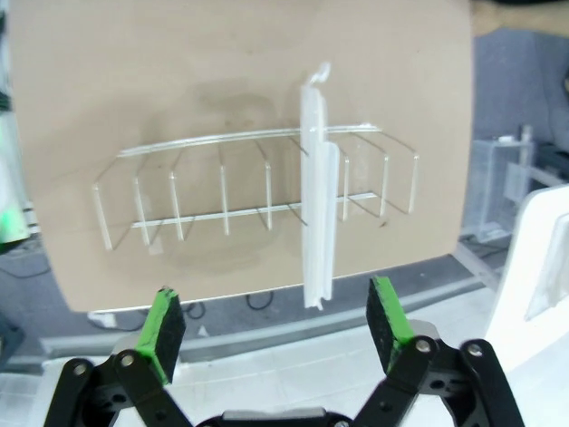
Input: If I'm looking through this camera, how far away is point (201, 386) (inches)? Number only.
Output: 53.5
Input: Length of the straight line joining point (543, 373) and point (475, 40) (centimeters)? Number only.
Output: 164.5
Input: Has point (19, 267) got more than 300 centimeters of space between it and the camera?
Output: No.
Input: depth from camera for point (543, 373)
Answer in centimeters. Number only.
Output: 110.3
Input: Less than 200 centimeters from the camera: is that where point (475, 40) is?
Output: Yes.
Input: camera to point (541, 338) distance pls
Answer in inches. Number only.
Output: 29.3
